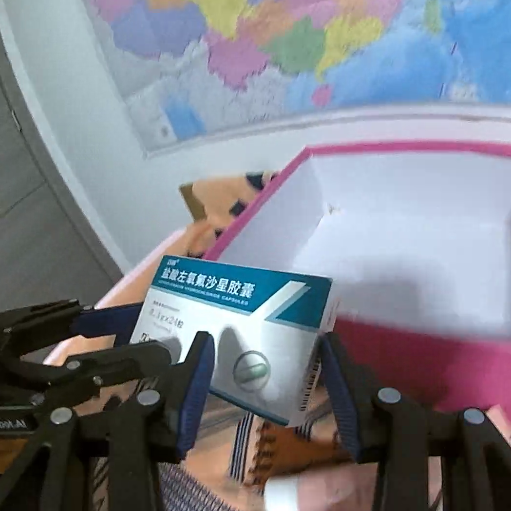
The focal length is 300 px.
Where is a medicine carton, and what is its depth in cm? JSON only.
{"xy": [238, 329], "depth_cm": 13.1}
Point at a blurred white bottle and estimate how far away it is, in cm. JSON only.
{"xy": [284, 501], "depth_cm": 15.0}
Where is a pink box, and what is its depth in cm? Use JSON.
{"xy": [462, 368], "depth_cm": 13.4}
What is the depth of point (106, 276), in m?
1.389
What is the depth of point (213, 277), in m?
0.154
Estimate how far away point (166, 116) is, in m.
0.558
